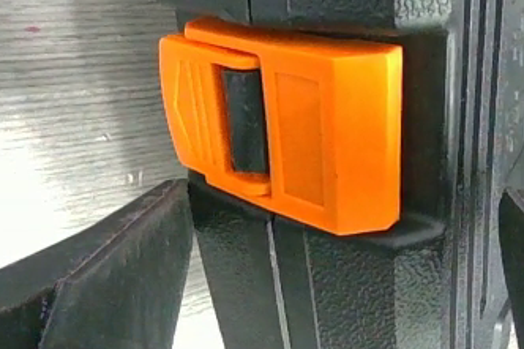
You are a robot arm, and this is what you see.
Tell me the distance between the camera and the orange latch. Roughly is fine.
4in
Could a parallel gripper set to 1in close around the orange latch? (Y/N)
N
